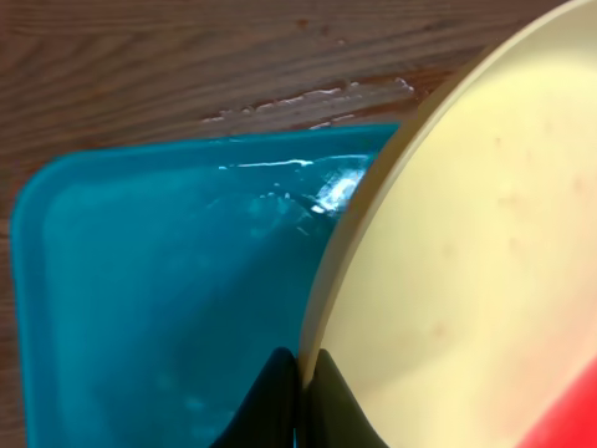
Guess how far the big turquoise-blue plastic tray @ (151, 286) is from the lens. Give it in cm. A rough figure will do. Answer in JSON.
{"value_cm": 27}
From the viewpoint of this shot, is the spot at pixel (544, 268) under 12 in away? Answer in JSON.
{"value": true}
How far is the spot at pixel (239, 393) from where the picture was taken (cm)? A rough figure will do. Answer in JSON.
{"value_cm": 27}
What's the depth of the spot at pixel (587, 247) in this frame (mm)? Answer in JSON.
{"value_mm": 134}
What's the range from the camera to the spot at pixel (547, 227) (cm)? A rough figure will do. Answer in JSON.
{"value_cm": 12}
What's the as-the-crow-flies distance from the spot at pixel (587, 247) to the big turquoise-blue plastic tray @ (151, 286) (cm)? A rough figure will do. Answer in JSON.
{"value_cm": 24}
